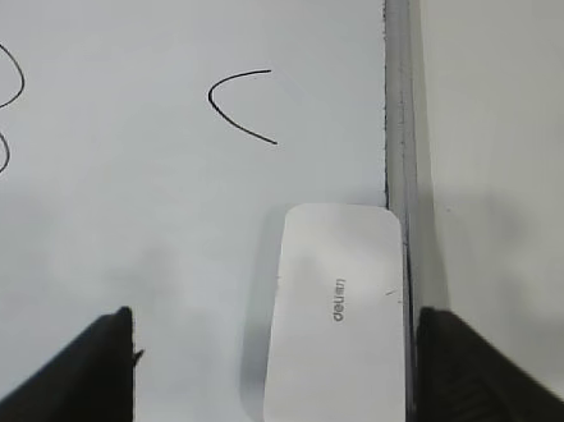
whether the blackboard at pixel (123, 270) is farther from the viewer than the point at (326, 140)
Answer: No
